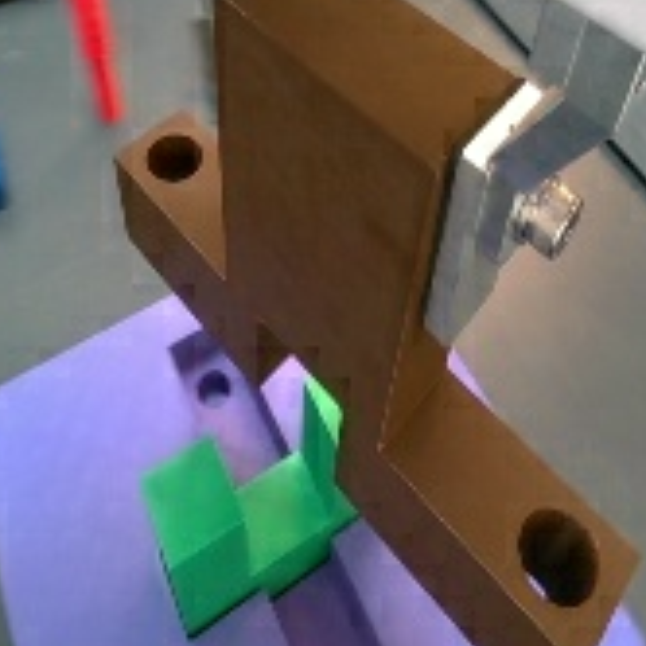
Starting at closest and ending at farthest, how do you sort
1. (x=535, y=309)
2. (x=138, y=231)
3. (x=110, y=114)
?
(x=138, y=231) < (x=535, y=309) < (x=110, y=114)

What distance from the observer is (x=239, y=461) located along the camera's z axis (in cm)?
31.0

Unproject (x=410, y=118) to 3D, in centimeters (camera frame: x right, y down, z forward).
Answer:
(1.7, -3.0, 11.9)

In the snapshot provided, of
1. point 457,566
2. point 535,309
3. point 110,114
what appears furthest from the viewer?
point 110,114

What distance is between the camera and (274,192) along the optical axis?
15.3 cm

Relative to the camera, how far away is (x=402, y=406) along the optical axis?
16.6 centimetres

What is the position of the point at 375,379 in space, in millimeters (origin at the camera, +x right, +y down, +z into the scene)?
(13, 11, 154)

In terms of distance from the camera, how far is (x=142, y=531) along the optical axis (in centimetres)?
27.0

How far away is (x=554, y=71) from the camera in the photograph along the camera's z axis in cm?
9.7

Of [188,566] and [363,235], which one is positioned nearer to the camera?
[363,235]

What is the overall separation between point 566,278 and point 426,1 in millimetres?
261

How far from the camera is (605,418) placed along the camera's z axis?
1.220 feet

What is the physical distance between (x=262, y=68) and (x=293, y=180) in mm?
21

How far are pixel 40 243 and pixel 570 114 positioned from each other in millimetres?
394

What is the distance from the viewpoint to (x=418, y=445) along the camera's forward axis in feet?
0.56

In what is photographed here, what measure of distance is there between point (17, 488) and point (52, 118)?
27.5cm

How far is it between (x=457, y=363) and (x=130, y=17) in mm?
394

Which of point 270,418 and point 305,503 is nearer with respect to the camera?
point 305,503

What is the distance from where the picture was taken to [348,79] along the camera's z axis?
12.4 cm

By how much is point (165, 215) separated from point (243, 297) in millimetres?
40

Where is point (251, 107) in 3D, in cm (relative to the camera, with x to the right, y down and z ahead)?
(-1.7, -3.9, 14.5)

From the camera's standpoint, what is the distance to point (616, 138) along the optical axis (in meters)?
0.48

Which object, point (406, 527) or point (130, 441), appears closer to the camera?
point (406, 527)
